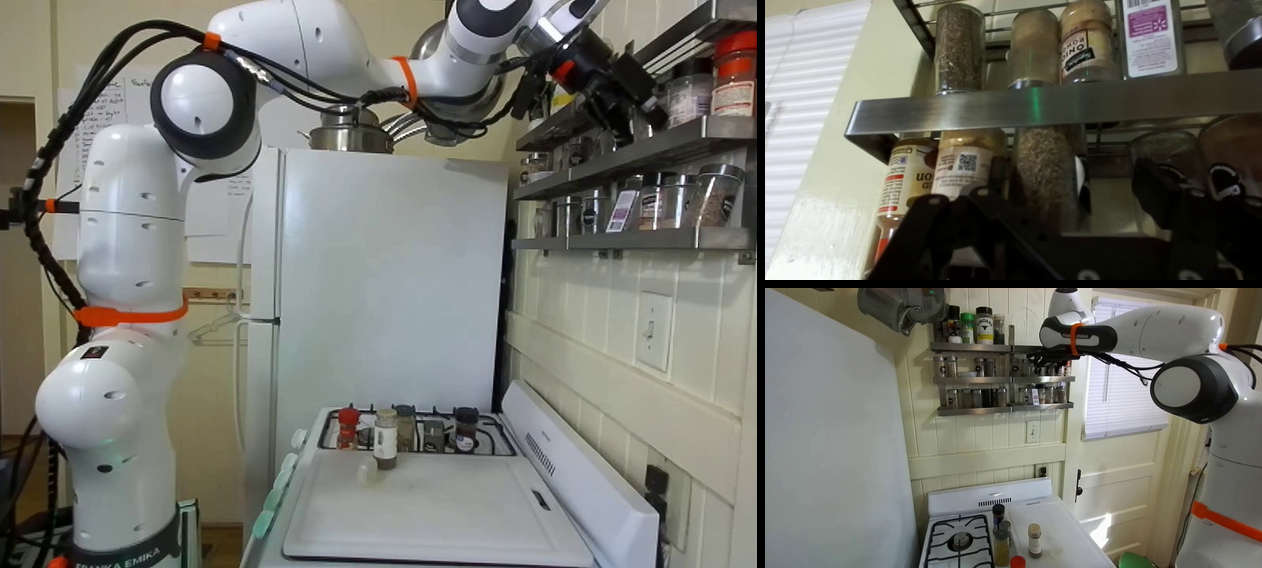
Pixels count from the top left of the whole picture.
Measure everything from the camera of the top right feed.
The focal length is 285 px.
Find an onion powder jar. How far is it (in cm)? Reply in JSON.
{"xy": [1089, 42], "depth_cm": 21.4}
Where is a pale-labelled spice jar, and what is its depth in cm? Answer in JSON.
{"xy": [962, 167], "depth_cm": 15.7}
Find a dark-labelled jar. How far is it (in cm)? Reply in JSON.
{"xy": [1227, 171], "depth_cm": 15.7}
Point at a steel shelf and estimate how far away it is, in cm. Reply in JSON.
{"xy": [1052, 110], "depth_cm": 15.0}
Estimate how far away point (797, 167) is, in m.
0.378
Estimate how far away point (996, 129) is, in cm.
16.5
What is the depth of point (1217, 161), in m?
0.166
